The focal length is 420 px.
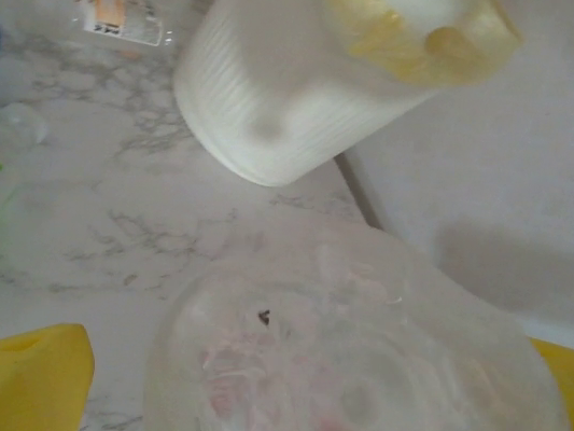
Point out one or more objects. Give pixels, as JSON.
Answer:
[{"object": "clear plastic bottle", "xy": [360, 381]}]

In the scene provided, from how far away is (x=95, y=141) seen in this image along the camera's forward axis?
381 millimetres

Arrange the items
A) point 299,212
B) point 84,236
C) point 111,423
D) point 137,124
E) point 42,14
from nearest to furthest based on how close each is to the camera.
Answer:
point 111,423
point 84,236
point 42,14
point 137,124
point 299,212

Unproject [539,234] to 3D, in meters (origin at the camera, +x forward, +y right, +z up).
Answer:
(0.583, 0.344, -0.026)

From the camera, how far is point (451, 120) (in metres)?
0.636

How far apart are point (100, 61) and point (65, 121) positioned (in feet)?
0.318

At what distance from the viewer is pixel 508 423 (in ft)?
0.259

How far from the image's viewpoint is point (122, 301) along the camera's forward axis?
33.0cm

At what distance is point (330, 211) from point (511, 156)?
26.2 centimetres

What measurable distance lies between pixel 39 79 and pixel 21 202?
0.129 meters

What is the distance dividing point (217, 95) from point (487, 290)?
1.574ft

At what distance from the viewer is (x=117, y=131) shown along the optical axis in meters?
0.406

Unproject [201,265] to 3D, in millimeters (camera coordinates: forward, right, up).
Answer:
(403, -82, -48)

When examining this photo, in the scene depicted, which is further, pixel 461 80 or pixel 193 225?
pixel 193 225

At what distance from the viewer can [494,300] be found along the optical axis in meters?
0.628

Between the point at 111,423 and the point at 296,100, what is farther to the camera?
the point at 296,100

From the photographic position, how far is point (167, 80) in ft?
1.609

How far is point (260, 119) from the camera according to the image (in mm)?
431
